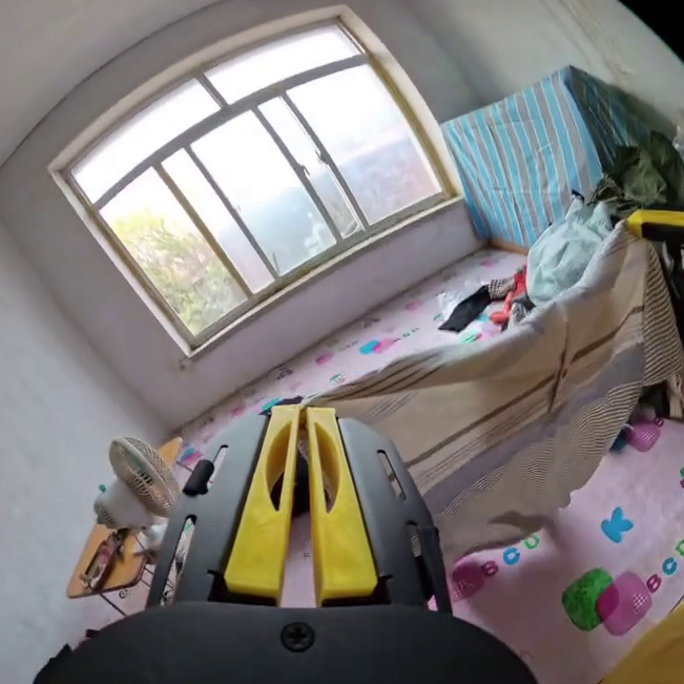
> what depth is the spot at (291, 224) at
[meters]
2.62 meters
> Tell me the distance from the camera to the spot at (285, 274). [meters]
2.69 meters
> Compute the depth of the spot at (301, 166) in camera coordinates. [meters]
2.47 meters
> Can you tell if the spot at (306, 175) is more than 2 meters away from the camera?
yes
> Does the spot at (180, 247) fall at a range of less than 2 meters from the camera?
no
